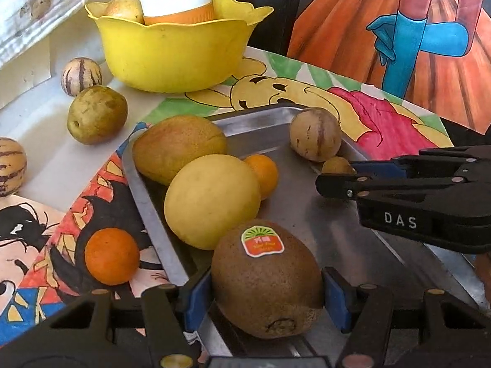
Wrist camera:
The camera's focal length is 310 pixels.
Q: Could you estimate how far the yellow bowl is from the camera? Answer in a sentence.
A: From where the picture was taken, the yellow bowl is about 26.9 centimeters away.
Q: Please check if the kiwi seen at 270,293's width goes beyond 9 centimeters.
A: no
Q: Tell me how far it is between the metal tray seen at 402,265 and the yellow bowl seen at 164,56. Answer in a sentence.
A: Measured in 3D, the distance from the metal tray seen at 402,265 to the yellow bowl seen at 164,56 is 28.3 centimeters.
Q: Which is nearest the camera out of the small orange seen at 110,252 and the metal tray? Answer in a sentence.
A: Between the small orange seen at 110,252 and the metal tray, the one that comes first in depth is the small orange.
